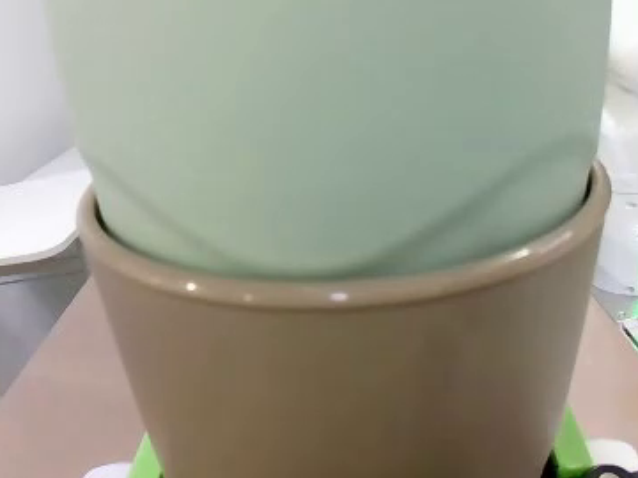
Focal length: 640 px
Please tell me whether the spot at (2, 337) or the spot at (204, 211) is farther from the camera.
Answer:
spot at (2, 337)
Judging from the image, how far is the spot at (383, 262) from the spot at (504, 291)? Give it in m. Leave out the unit.
Answer:
0.013
how far between the spot at (2, 337) and the spot at (365, 133)
Give it in m. Leave out the unit.
Answer:
1.790
Camera distance of the spot at (215, 238)? Give it in m. Leave out the unit.
Answer:
0.067
camera to the spot at (383, 262) distance pls
Give it in m. Leave out the unit.
Answer:
0.066
If I'm looking through this camera, how far away is the spot at (365, 133)? Give it in m. Leave out the unit.
Answer:
0.060
Please verify whether the lens is less than 0.1 meters from the spot at (326, 321). (yes/no)
Answer:
Yes.
